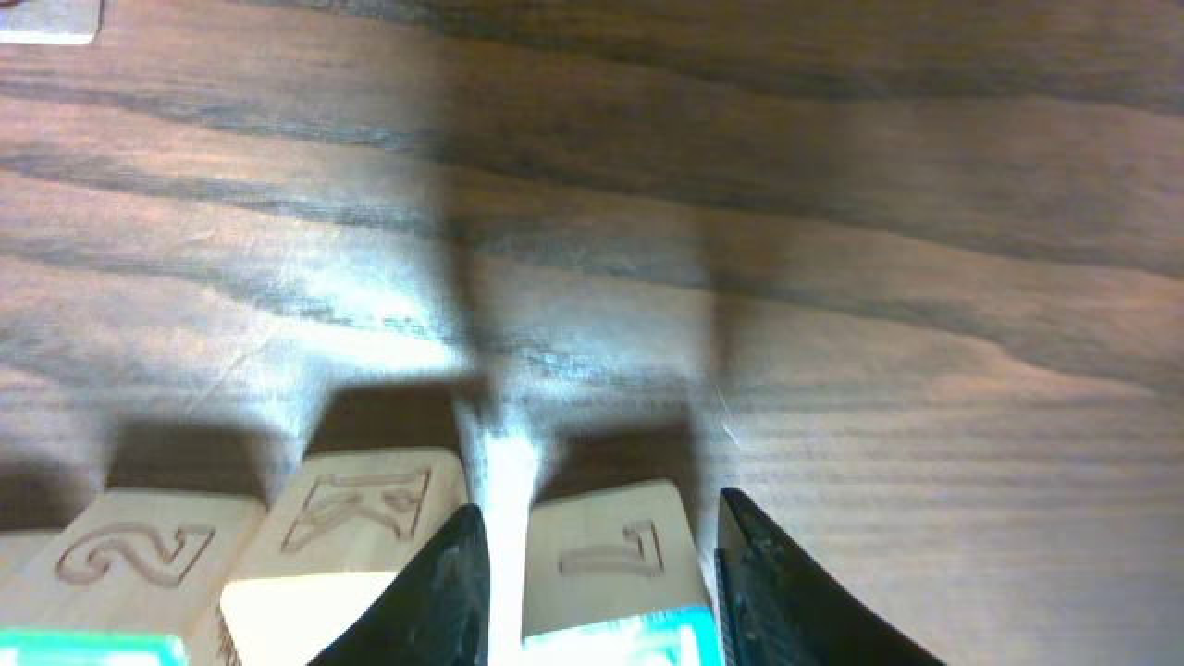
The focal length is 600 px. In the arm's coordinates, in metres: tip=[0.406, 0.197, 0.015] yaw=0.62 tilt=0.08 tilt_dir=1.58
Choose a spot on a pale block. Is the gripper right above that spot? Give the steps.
Pale block: at (611, 542)
Where the gripper would land: (584, 545)
Gap right in the image: about 0.005 m
Gap up in the image: about -0.003 m
Image right, in the arm's axes = (cos(yaw), sin(yaw)) = (cos(0.62), sin(0.62)) = (0.814, 0.581)
Image up, in the arm's axes = (-sin(yaw), cos(yaw)) = (-0.581, 0.814)
Move = gap right * image right + gap up * image up = 0.005 * (0.814, 0.581) + (-0.003) * (-0.581, 0.814) = (0.006, 0.000) m
Goal = tip + move = (0.406, 0.197) + (0.006, 0.000) = (0.412, 0.197) m
Length of the move = sqrt(0.006^2 + 0.000^2) = 0.006 m
Lined up (within 0.02 m)? 0.006 < 0.02, so yes
